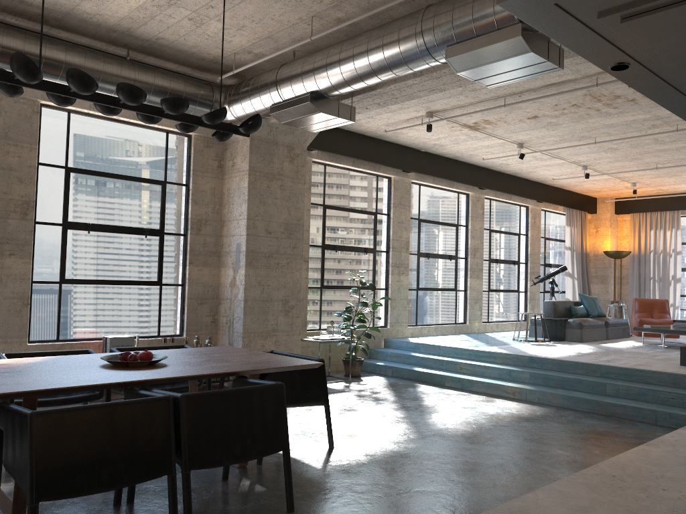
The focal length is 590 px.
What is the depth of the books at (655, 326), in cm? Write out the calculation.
Edges: (641, 326), (671, 326)
Physical size ≈ 49.5 cm
Size in pixels = 671 - 641 = 30 px
Depth = focal length * physical size / size in pixels = 590 * 49.5 / 30 = 973.5 cm
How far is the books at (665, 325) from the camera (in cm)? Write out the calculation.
Edges: (642, 325), (670, 325)
Physical size ≈ 45.5 cm
Size in pixels = 670 - 642 = 28 px
Depth = focal length * physical size / size in pixels = 590 * 45.5 / 28 = 958.8 cm
